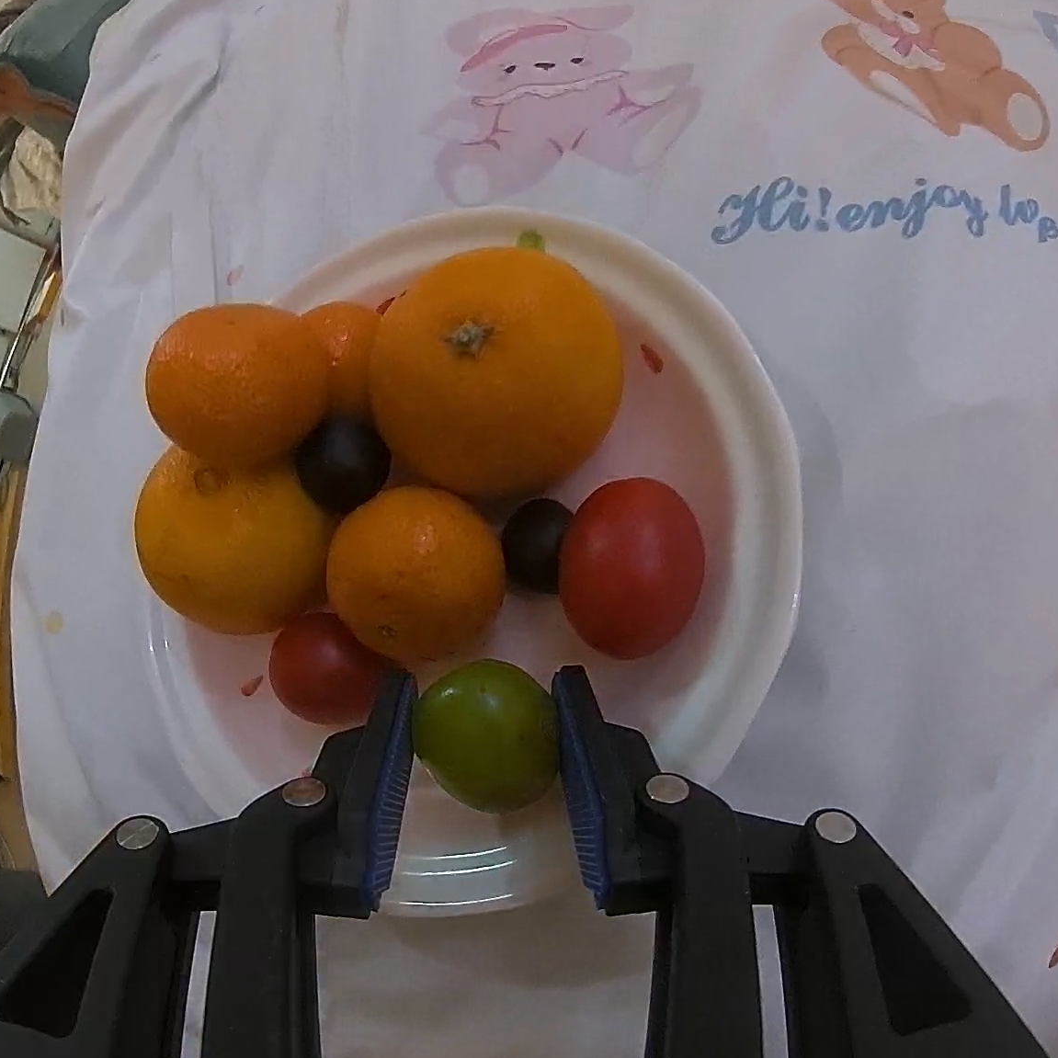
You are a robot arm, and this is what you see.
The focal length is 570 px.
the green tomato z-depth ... 10.6 cm.
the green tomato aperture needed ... 2.9 cm.
